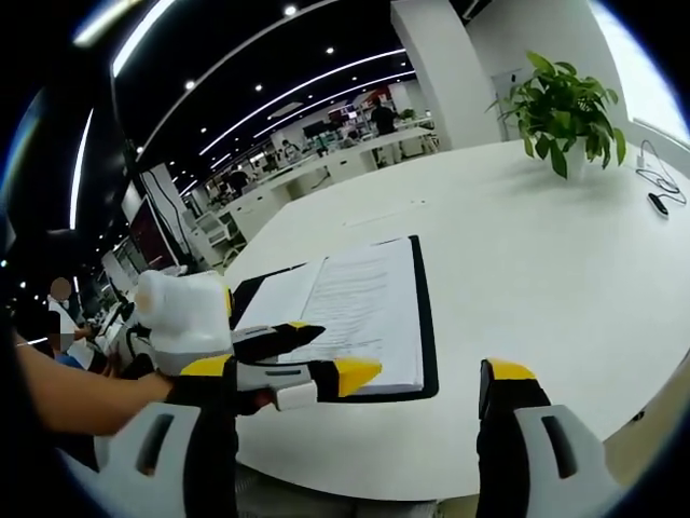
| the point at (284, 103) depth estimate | 474.7 cm |
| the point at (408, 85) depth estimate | 498.9 cm |
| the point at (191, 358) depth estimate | 11.4 cm |
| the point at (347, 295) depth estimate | 36.2 cm |
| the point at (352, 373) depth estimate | 17.7 cm |
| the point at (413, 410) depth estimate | 18.9 cm |
